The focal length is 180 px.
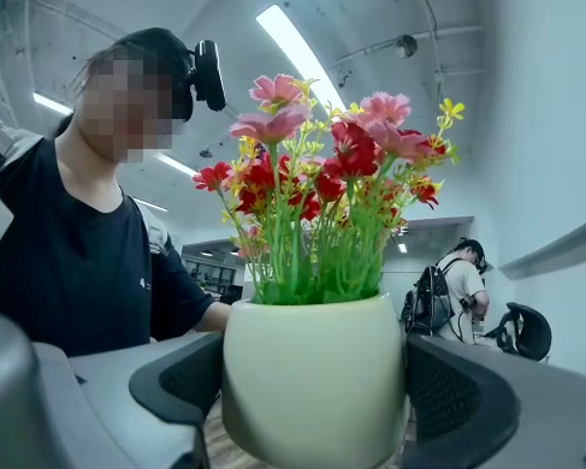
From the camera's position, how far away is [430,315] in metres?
0.992

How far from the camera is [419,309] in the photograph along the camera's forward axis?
1.100 m

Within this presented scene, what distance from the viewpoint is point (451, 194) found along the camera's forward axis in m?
1.840

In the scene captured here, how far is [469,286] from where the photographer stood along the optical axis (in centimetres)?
88.7

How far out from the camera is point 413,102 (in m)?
1.625

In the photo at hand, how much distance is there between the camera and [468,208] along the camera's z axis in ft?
5.476

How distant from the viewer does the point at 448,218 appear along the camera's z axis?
182.6 cm

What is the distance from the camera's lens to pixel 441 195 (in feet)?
6.332
